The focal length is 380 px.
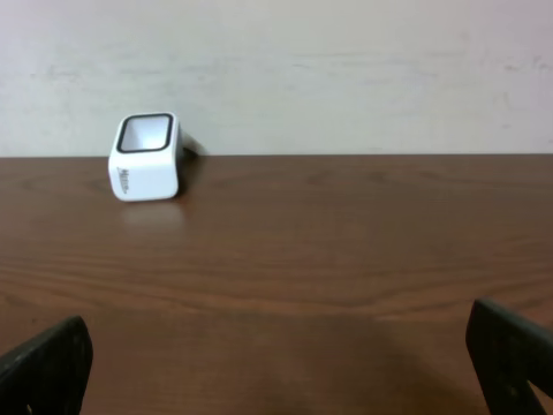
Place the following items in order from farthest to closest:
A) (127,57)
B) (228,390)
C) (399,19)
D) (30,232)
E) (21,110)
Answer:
(21,110)
(127,57)
(399,19)
(30,232)
(228,390)

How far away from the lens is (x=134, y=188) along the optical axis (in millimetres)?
482

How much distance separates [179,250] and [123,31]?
1.145 feet

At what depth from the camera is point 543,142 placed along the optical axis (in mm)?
560

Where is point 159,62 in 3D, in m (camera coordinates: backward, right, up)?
(-0.552, -0.175, 0.216)

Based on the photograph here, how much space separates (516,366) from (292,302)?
26.2cm

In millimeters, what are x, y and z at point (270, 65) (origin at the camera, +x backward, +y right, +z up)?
(-539, -9, 206)

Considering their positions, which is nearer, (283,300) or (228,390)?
(228,390)

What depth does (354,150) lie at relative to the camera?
0.594m

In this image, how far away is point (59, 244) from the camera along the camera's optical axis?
16.54 inches

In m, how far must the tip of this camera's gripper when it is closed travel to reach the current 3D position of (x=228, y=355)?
0.212

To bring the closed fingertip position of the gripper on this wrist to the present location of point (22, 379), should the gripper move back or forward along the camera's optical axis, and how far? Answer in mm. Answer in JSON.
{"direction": "back", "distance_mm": 25}

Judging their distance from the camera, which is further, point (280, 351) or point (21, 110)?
point (21, 110)

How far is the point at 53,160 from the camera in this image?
63.0 cm

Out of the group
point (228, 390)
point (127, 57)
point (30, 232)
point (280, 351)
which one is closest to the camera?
point (228, 390)

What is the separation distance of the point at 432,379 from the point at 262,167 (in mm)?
381

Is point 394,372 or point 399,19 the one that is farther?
point 399,19

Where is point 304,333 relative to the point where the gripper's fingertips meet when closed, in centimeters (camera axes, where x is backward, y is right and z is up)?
(-20.9, 2.5, -6.8)

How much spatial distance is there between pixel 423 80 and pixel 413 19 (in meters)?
0.083

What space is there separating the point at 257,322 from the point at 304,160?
1.065ft

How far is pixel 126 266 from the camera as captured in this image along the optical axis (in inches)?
15.12

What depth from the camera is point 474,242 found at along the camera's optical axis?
15.61 inches

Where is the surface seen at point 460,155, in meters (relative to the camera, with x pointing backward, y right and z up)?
(-0.582, 0.284, 0.081)

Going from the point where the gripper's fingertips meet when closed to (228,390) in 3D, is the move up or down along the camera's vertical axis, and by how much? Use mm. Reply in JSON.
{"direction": "down", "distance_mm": 95}

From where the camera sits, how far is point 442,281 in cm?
34.9

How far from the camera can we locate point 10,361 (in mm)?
69

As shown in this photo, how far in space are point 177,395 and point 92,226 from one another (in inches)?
10.56
